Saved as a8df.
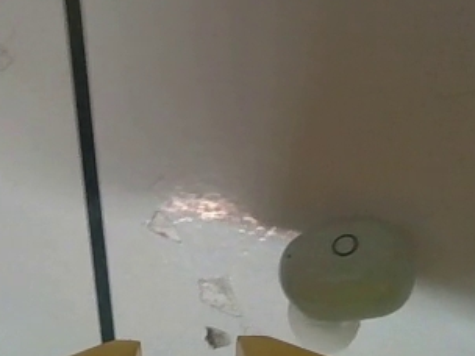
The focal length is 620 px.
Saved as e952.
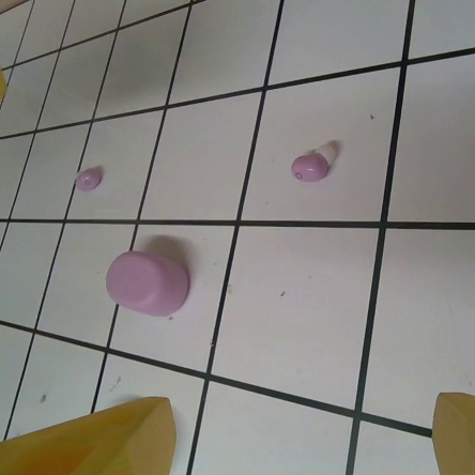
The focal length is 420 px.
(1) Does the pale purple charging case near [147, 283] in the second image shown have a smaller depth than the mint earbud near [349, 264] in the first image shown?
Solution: no
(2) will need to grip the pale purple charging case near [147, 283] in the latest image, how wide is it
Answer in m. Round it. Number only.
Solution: 0.04
